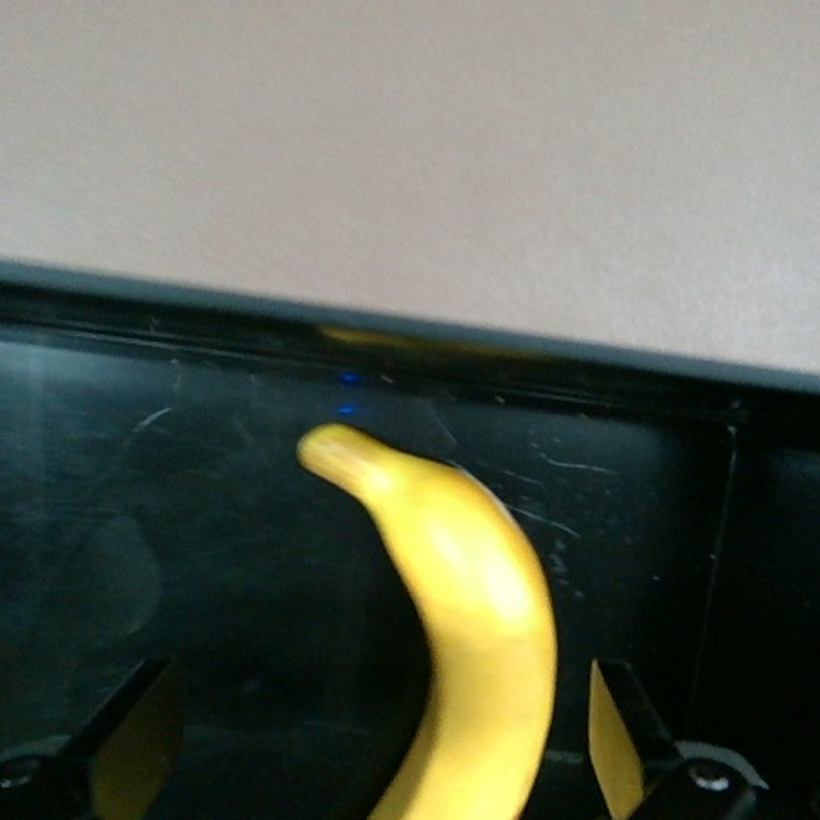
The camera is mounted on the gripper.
to get to the banana, which way does the gripper go and how far on each axis Answer: The fingertips need to go 0.6 inches to the right, 1.8 inches down and 1.1 inches forward.
